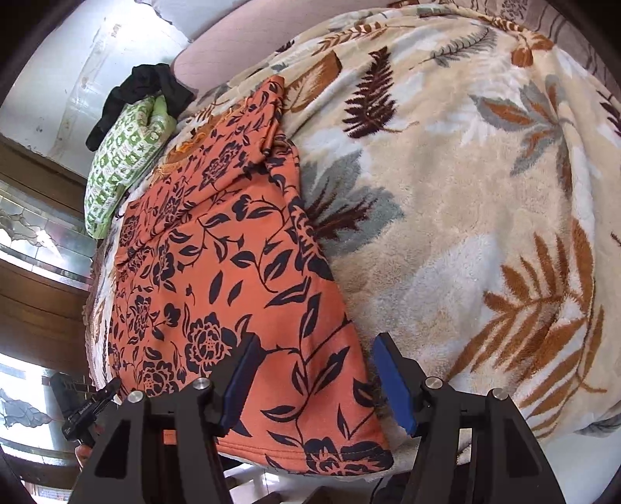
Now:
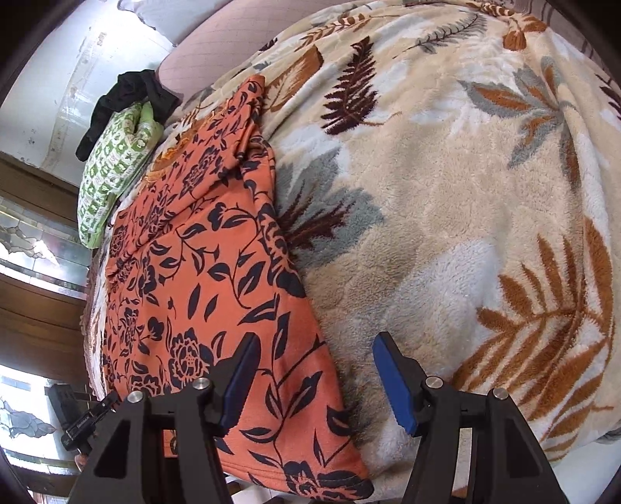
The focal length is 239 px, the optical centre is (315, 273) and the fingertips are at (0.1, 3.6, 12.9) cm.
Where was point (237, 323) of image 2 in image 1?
[263, 306]
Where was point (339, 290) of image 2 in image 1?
[364, 275]
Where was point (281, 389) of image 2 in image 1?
[309, 366]
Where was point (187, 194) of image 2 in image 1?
[209, 186]
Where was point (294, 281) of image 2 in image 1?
[324, 266]
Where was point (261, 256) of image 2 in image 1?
[288, 244]
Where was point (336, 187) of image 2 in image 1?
[359, 186]
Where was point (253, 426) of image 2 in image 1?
[276, 405]
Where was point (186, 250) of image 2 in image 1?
[208, 238]
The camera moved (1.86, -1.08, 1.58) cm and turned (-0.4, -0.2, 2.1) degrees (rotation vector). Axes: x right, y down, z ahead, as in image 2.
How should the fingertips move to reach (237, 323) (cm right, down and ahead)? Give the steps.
Same point in image 1: (263, 306)
Lens distortion: too large to triangulate
Depth ≈ 16.4 cm
Right of the camera ≈ -5.6 cm
Down from the camera ≈ 3.6 cm
Offset = (right, down, depth) - fingertips = (-5.6, 3.6, 16.4) - (0.1, 3.6, 12.9) = (-5.7, 0.0, 3.5) cm
If I closed now, would that point be between the fingertips? no
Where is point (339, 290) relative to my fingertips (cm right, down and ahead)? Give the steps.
Same point in image 1: (364, 275)
Lens distortion: small
Corrected for the turn = (364, 275) rotated by (0.4, 0.2, -2.1) degrees = (365, 272)
Shift in x = 365 - 339 = 26 px
Pixels from centre = 365 - 315 = 50 px
Depth = (focal length × move right - pixels from centre × move ahead) / shift = (239 × 1.86 - 50 × 1.58) / 26 = (444.54 - 79) / 26 = 365.54 / 26 = 14.1 cm
Right of the camera = (x - centre x) × depth / focal length = (339 - 315) × 14.1 / 239 = 1.4 cm
Down from the camera = (y - centre y) × depth / focal length = (290 - 273) × 14.1 / 239 = 1.0 cm
Offset = (right, down, depth) - fingertips = (1.4, 1.0, 14.1) - (0.1, 3.6, 12.9) = (1.3, -2.6, 1.2) cm
If I closed now, would that point be between the fingertips? no
